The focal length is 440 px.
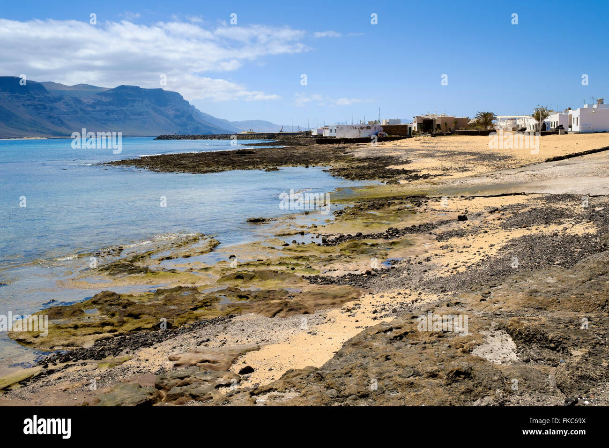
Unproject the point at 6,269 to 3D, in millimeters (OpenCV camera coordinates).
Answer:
(-10510, 1612, 15641)

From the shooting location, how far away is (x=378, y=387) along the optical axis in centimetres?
558

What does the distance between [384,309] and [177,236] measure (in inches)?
503

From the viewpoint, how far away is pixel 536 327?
651 cm

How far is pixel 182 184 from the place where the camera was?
4194cm

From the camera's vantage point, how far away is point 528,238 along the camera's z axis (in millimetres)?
12508

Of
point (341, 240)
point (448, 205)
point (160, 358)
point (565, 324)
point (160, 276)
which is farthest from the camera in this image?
point (448, 205)

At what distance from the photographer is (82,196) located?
116 feet

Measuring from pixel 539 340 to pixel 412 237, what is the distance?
10.3 m

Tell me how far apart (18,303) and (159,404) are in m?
8.33

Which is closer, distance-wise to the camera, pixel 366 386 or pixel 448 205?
pixel 366 386

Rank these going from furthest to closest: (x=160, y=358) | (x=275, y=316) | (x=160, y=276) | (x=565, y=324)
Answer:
(x=160, y=276), (x=275, y=316), (x=160, y=358), (x=565, y=324)

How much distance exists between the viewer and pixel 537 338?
6.31 m

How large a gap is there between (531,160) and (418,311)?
28121 millimetres

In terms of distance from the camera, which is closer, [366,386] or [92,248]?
[366,386]

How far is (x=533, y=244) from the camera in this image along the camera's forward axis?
464 inches

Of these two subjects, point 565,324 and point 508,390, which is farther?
point 565,324

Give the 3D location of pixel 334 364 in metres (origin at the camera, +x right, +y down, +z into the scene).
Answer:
(0.46, 2.12, 6.68)

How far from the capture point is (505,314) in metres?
7.50

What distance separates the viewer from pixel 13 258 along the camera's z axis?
56.2ft
